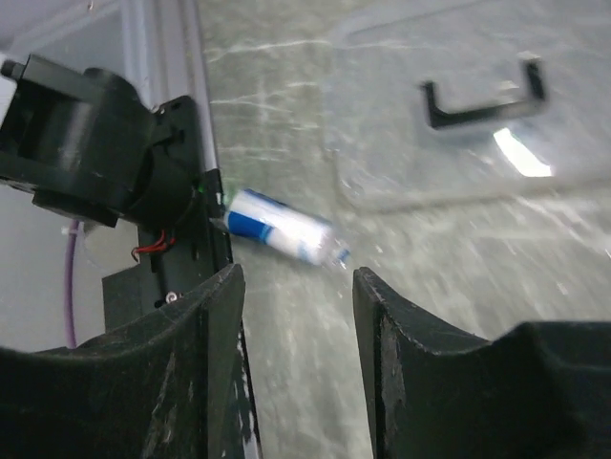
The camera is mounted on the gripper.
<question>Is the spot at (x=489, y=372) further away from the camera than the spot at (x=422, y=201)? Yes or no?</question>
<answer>no</answer>
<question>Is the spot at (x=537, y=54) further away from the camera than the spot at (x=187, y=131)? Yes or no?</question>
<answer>no</answer>
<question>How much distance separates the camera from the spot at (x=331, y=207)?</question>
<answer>29.8 cm</answer>
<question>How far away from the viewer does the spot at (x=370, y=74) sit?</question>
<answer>31.7 cm</answer>
